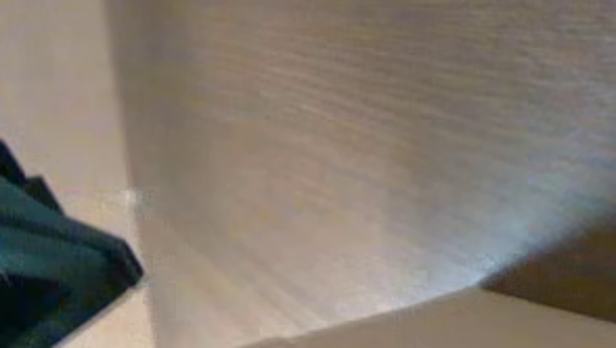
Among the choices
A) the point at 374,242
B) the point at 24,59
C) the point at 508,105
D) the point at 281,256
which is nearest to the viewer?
the point at 508,105

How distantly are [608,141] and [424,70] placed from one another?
10.9cm

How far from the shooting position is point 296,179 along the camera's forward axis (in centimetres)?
46.6

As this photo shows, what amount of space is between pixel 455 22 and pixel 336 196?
0.155m

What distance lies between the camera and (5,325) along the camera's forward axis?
0.218 m

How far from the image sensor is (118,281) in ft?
0.643

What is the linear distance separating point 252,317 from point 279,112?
0.688 ft

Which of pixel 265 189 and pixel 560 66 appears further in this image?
pixel 265 189

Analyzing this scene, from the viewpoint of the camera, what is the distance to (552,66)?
9.81 inches

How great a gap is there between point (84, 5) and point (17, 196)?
709mm

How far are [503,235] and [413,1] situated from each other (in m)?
0.117

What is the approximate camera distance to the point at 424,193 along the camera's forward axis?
33.6 centimetres

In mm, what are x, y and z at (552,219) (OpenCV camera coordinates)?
(97, 18, 260)

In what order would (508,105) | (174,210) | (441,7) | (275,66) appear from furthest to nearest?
1. (174,210)
2. (275,66)
3. (441,7)
4. (508,105)

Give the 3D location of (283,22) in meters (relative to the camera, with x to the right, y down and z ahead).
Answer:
(-0.013, -0.095, 0.443)

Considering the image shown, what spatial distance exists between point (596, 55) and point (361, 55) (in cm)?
15.5

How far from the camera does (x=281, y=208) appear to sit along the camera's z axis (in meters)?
0.497

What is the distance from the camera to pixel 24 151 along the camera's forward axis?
87.2cm

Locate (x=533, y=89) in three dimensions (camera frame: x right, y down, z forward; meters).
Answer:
(0.088, -0.033, 0.260)

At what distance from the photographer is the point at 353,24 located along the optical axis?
371mm

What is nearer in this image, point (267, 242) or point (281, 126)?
point (281, 126)

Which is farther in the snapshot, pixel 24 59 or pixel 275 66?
pixel 24 59

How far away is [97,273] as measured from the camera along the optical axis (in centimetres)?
19.5
